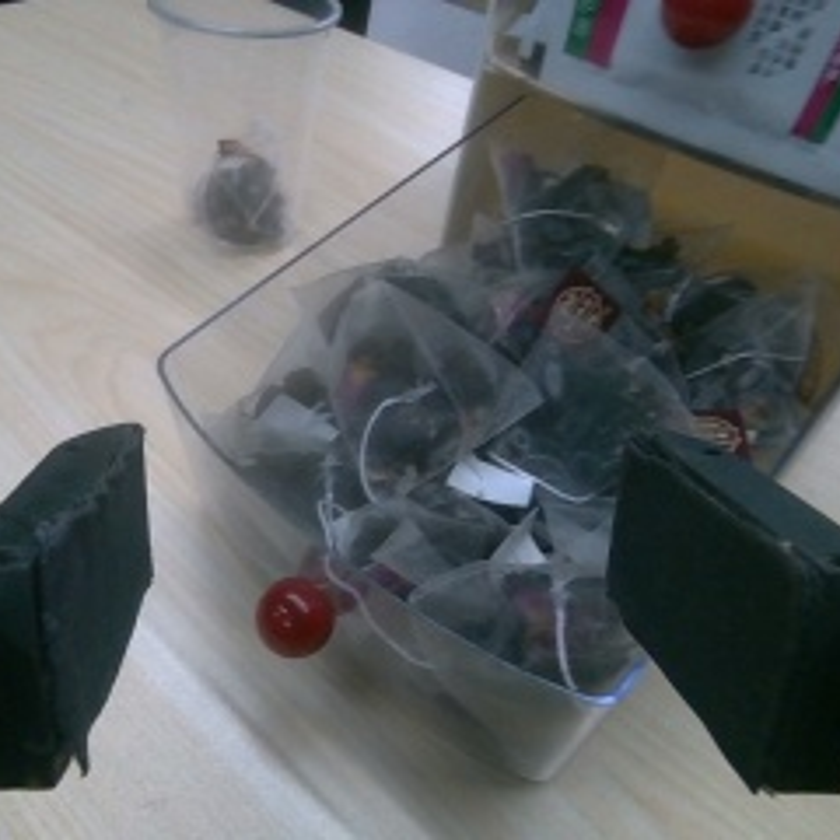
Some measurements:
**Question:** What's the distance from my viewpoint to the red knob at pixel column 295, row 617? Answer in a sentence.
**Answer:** From where the picture was taken, the red knob at pixel column 295, row 617 is about 0.163 m away.

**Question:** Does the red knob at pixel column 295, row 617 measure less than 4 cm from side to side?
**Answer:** Yes

